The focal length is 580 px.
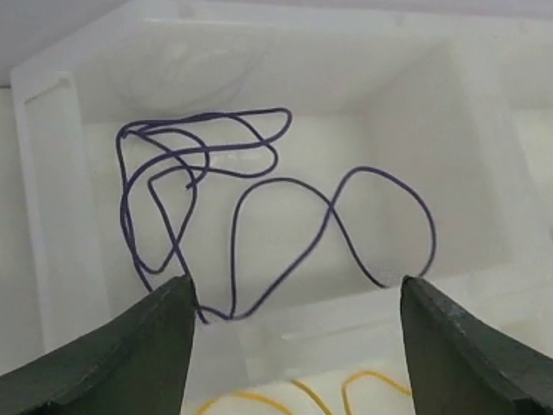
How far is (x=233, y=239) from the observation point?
25.9 cm

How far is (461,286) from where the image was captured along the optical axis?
20.8 cm

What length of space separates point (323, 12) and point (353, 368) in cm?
15.2

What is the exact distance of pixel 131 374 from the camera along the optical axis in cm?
9.6

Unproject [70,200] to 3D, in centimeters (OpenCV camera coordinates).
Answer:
(-7.2, -0.2, 20.7)

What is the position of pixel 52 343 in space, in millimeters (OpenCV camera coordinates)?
(-77, 47, 201)

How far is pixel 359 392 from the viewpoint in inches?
10.13

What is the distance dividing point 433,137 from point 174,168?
116mm

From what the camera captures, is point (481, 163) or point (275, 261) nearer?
point (481, 163)

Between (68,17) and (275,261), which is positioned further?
(275,261)

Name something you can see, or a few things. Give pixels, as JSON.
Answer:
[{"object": "dark purple cable", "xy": [240, 206]}]

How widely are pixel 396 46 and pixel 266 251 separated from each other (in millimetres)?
106

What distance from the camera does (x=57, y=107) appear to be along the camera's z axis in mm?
212

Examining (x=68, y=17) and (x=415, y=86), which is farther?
(x=415, y=86)

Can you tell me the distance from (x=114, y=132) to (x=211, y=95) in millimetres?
44

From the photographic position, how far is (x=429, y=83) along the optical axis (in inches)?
10.10

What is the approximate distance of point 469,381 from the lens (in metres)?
0.09

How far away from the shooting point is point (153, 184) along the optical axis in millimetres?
253
